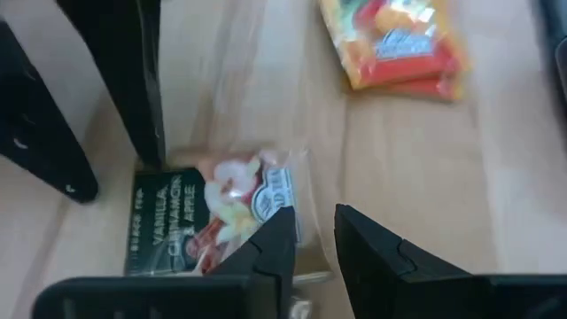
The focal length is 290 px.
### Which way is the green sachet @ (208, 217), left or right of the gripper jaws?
Easy: left.

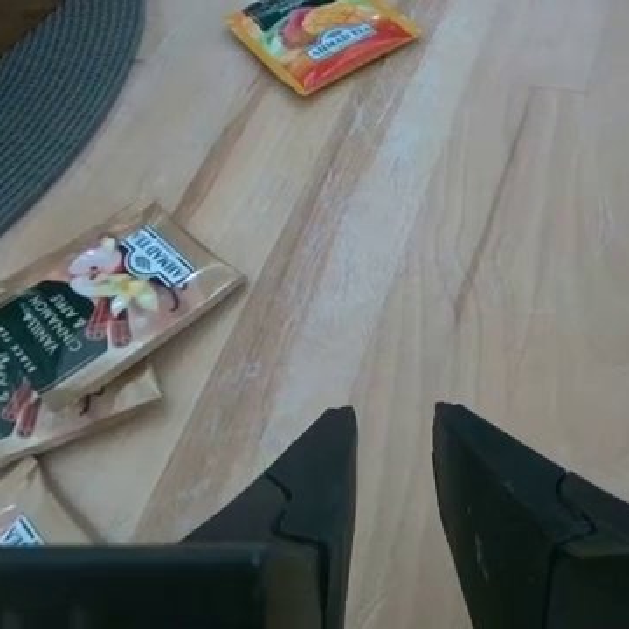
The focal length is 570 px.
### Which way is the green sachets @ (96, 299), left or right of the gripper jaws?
Easy: left.

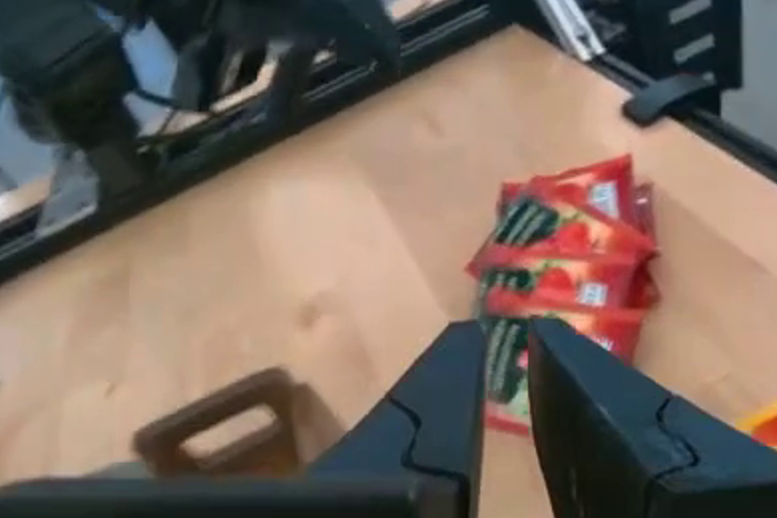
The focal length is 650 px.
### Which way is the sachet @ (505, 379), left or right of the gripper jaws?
Easy: right.

